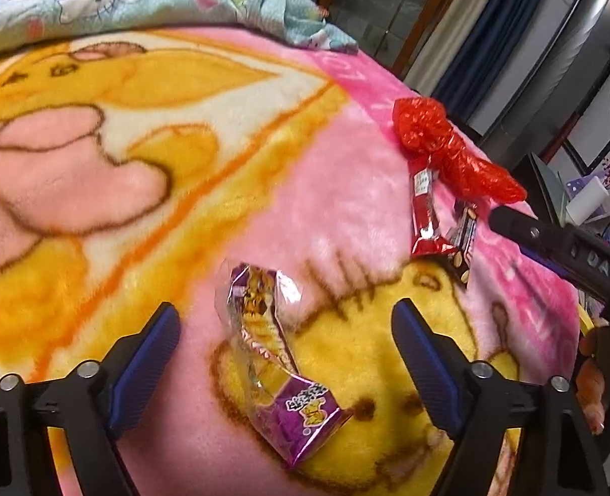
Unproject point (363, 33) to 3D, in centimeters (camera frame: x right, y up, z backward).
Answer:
(50.1, 168.4, -200.0)

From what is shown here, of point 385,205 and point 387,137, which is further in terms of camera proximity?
point 387,137

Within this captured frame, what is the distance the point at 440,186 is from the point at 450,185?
1.0 centimetres

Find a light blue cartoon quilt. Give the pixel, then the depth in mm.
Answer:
[107,5], 205 mm

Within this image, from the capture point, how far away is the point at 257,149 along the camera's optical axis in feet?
0.63

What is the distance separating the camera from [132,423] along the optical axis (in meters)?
0.07

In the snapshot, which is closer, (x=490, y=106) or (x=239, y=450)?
(x=239, y=450)

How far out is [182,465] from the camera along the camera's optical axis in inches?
3.35

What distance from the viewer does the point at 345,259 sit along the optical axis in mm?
167

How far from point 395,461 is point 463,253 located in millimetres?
139

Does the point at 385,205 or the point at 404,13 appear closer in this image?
the point at 385,205

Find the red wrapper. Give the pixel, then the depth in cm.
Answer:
(425, 211), 19.7 cm

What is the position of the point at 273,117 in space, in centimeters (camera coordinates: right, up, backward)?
(-2.3, 9.9, -22.0)

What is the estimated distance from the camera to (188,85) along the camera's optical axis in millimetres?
209

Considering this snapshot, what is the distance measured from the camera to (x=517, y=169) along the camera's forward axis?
117.1 cm

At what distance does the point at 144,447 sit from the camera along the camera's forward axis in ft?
0.27

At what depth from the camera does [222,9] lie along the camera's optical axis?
29.5 cm

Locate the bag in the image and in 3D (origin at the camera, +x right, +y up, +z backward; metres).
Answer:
(448, 145), at (0.125, 0.085, -0.236)

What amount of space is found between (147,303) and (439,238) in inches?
6.77

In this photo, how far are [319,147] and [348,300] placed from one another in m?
0.12

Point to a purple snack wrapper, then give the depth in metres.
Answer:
(282, 361), 0.111 metres
